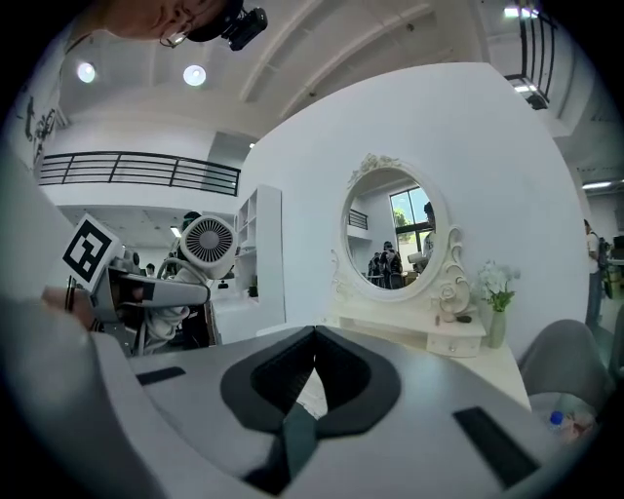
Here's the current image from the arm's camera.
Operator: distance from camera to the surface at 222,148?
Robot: approx. 365.5 centimetres
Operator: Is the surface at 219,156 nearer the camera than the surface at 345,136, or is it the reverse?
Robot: the surface at 345,136
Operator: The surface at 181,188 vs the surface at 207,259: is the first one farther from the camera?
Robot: yes
